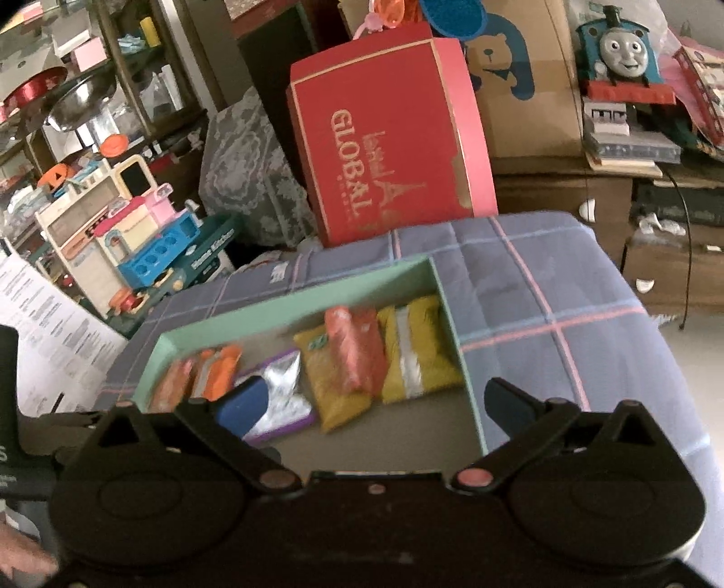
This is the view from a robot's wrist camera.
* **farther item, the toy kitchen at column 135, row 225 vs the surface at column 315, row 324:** The toy kitchen at column 135, row 225.
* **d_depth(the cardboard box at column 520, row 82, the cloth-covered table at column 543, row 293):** 5.1 inches.
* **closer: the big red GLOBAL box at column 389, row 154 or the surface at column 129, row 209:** The big red GLOBAL box at column 389, row 154.
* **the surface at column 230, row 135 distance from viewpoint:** 40.1 inches.
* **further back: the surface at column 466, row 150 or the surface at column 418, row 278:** The surface at column 466, row 150.
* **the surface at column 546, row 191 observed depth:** 21.9 inches.
